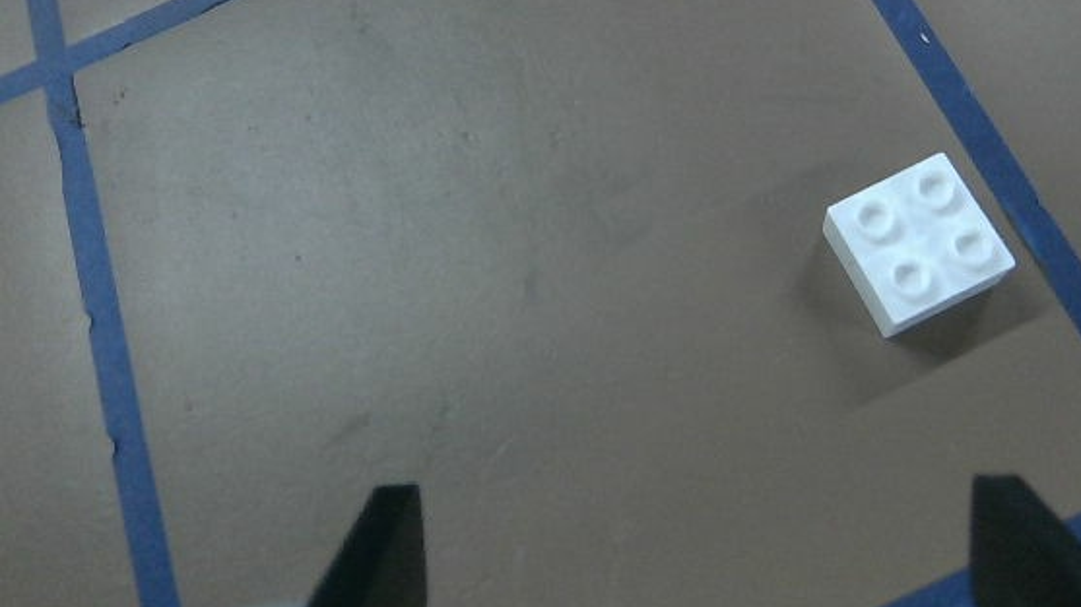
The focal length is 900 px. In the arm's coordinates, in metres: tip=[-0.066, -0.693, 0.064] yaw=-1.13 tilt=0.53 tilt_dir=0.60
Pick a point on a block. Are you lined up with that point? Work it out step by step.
Block: at (917, 245)
Going straight down, the gripper lands at: (701, 520)
Offset right in the picture: about 0.054 m
Offset up in the picture: about 0.058 m
Picture right, in the arm's axes = (cos(yaw), sin(yaw)) = (cos(-1.13), sin(-1.13)) = (0.427, -0.904)
Picture up, in the arm's axes = (-sin(yaw), cos(yaw)) = (0.904, 0.427)
Move = offset right * picture right + offset up * picture up = 0.054 * (0.427, -0.904) + 0.058 * (0.904, 0.427) = (0.075, -0.024) m
Target = tip + move = (-0.066, -0.693) + (0.075, -0.024) = (0.009, -0.717) m
Length of the move = sqrt(0.075^2 + (-0.024)^2) = 0.079 m
Lined up (within 0.02 m)? 0.079 >= 0.02, so no
